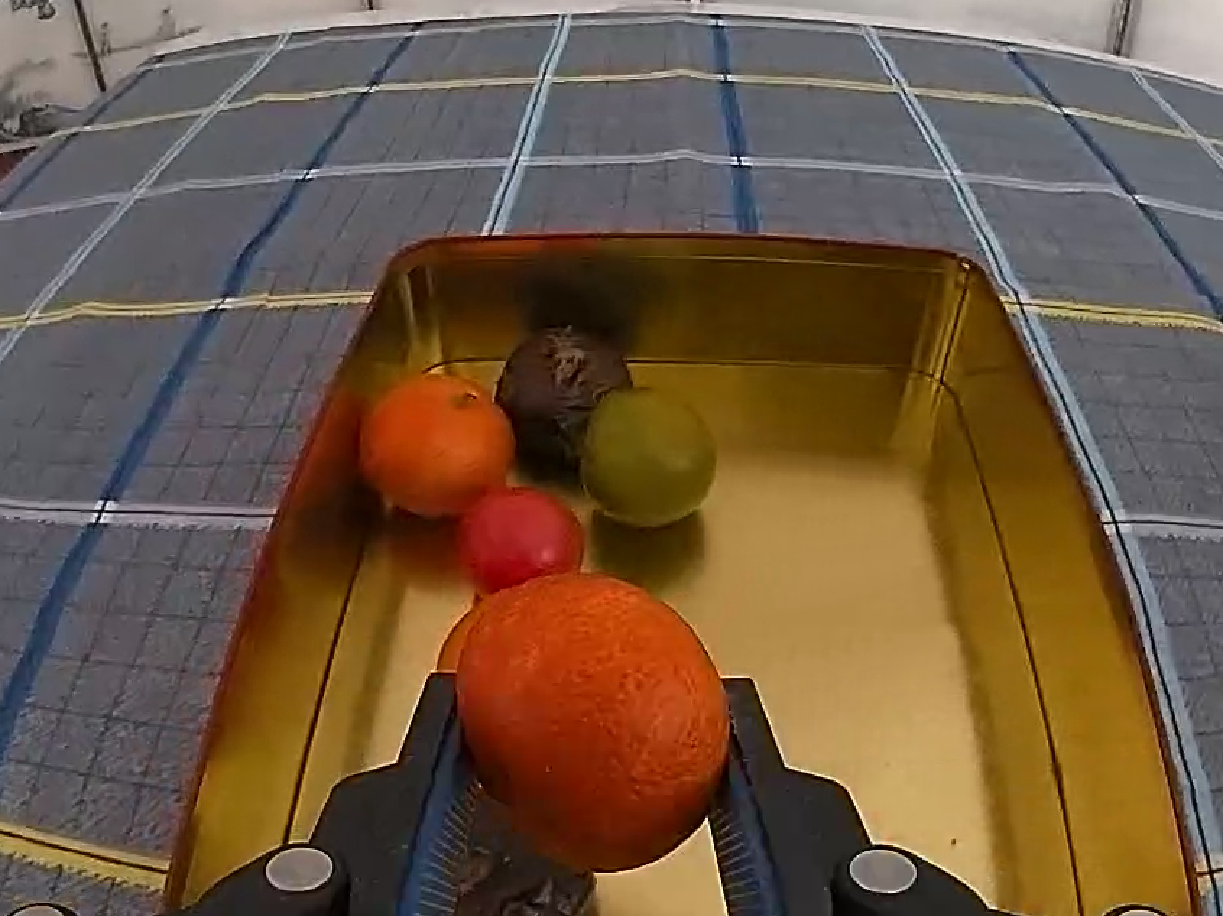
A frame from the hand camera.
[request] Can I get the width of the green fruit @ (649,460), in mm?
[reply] ~34 mm
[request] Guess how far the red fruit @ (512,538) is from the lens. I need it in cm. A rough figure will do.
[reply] ~20 cm
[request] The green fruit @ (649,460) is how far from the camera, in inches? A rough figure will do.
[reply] ~9 in
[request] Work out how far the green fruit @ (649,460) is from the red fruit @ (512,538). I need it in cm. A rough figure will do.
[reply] ~4 cm
